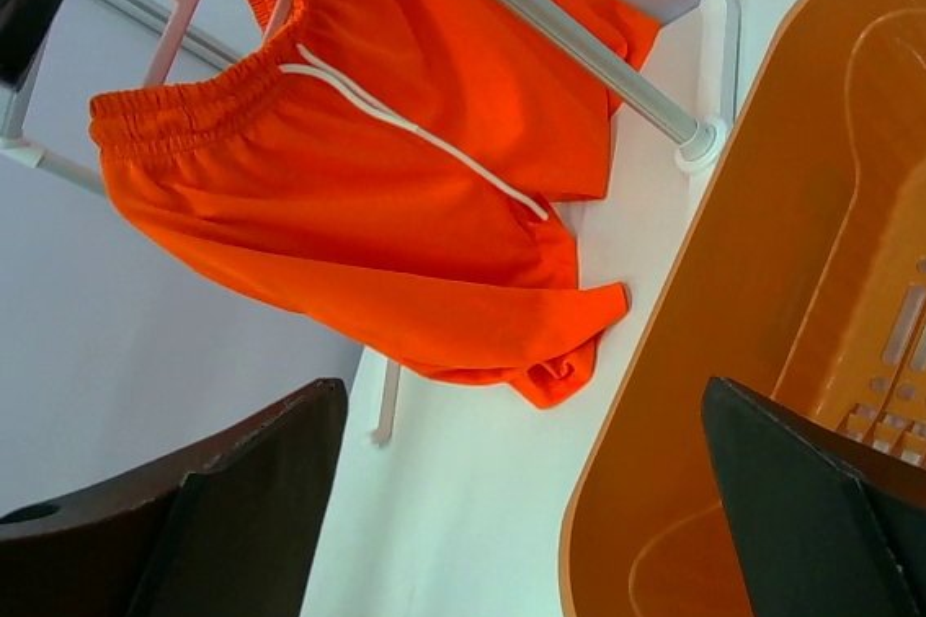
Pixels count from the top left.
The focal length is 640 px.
Relative to the gripper, the white drawstring at (317, 69) is on the left.
The axial distance from the jaws to the white drawstring at (317, 69) is 36.4 cm.
